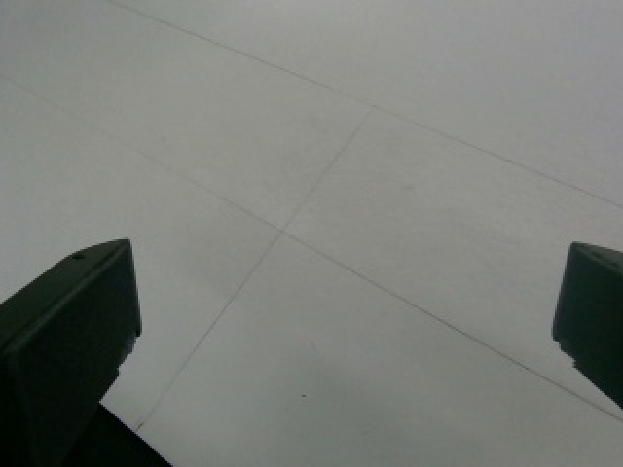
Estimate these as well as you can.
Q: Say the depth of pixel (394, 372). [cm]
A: 17.9 centimeters
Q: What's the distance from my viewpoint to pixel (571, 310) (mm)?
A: 87 millimeters
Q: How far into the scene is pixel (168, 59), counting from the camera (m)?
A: 0.274 meters
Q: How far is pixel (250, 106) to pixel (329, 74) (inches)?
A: 2.0 inches
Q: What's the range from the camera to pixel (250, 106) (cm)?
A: 25.0 centimeters
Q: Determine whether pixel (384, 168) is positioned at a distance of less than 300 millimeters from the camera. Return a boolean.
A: true
